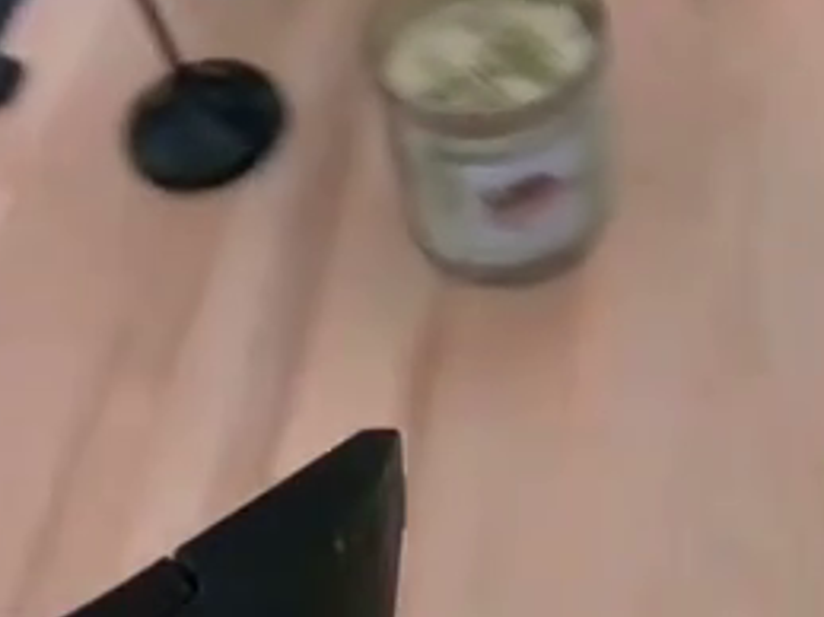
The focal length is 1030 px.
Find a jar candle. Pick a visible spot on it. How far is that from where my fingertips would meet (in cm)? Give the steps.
Where the fingertips would meet: at (613, 467), depth ≈ 10.9 cm
Jar candle: at (491, 17), depth ≈ 33.5 cm
Forward = object depth − fingertip depth = 33.5 − 10.9 = 22.6 cm
Right of the fingertips ≈ -1.8 cm
Down from the fingertips ≈ -10.8 cm
Distance = √(forward² + right² + down²) = √(22.6² + (-1.8)² + (-10.8)²) = 25.1 cm
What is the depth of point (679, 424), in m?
0.337
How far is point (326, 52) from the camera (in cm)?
45.3
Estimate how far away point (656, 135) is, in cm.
40.6
